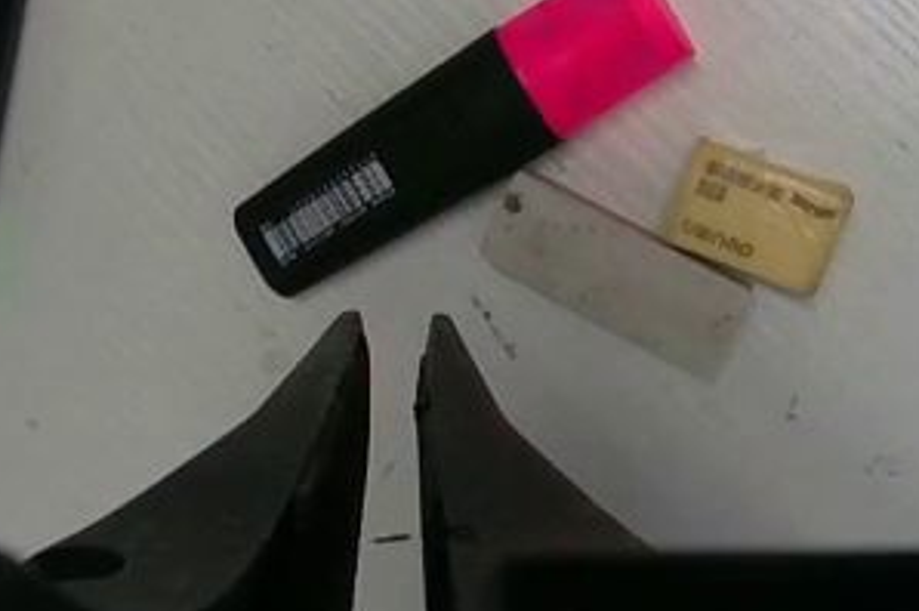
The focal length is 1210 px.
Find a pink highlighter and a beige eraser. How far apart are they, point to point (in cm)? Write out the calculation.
Pink highlighter: at (528, 81), depth ≈ 24.3 cm
Beige eraser: at (757, 217), depth ≈ 23.9 cm
Offset across the image ≈ 5.2 cm
Depth offset = 24.3 − 23.9 = 0.4 cm
Distance = √(offset across the image² + depth offset²) = √(5.2² + 0.4²) = 5.2 cm
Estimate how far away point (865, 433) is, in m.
0.249
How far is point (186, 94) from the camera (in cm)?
27.9
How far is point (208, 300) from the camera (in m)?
0.284
